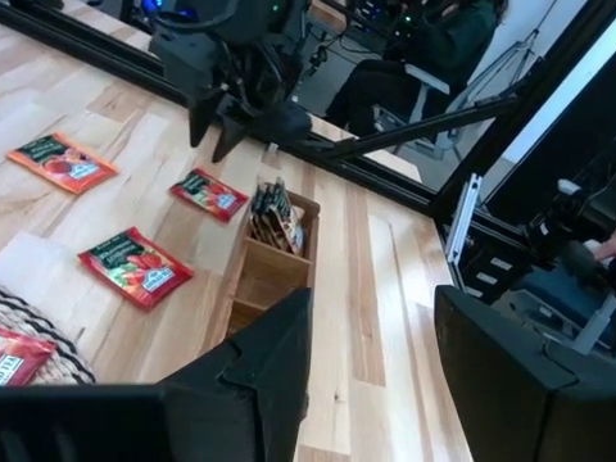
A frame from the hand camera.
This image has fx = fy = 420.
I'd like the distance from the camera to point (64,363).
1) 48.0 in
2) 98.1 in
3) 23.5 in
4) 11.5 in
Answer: 4
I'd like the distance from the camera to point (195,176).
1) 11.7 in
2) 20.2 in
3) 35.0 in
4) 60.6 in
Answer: 2
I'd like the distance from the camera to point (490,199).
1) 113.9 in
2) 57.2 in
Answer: 1
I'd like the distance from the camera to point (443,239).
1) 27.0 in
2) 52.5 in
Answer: 1
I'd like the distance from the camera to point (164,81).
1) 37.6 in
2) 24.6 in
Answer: 2
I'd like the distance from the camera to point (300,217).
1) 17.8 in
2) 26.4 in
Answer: 1
